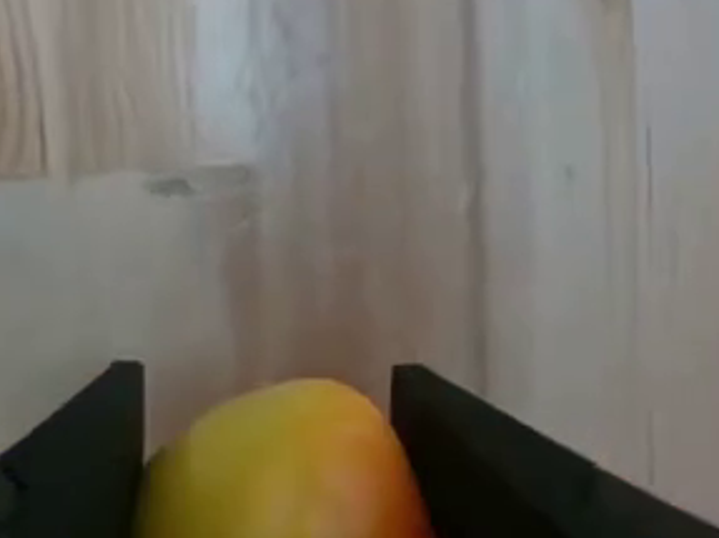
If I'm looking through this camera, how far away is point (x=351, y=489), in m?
0.084

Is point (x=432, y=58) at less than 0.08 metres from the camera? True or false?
false

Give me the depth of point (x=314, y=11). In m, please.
0.118

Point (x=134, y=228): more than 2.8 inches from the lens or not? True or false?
true

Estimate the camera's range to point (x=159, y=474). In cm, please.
8.7

